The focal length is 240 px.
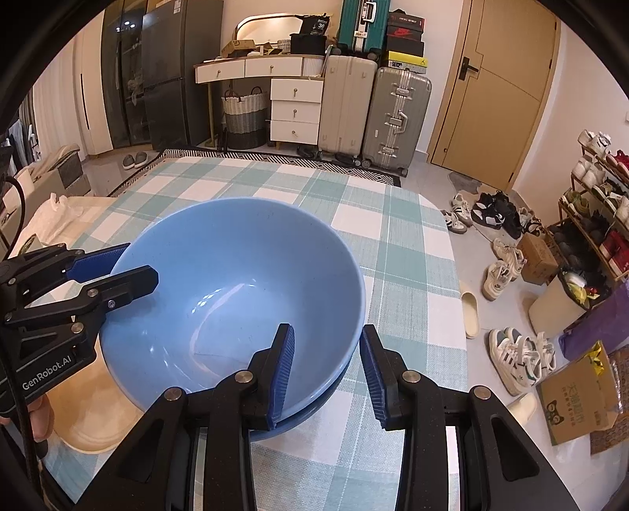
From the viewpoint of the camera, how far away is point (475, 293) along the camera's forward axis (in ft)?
3.421

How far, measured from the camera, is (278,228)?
204mm

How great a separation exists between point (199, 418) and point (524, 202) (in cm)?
310.0

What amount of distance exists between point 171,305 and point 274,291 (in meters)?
0.098

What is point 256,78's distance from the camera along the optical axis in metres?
1.547

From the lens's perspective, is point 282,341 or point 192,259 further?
point 192,259

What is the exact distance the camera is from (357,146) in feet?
5.513

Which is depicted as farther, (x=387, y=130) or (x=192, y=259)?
(x=387, y=130)

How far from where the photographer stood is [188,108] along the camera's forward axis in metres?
1.544

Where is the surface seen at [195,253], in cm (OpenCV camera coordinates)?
(-11.8, -1.7, 19.6)

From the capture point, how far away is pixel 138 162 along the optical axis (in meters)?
1.634

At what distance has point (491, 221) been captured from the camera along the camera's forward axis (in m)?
1.443

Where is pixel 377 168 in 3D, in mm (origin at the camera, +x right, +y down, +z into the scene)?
(410, -828, 1774)

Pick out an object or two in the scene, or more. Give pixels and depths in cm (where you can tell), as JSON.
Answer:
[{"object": "darker blue bowl", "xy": [315, 409]}, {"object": "light blue bowl", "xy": [236, 291], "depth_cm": 21.5}]

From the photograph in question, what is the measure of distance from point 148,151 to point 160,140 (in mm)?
218

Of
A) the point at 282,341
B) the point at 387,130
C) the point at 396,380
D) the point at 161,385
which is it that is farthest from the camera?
the point at 387,130

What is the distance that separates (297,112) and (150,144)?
1832 mm

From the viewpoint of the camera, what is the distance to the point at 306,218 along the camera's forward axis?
0.621ft
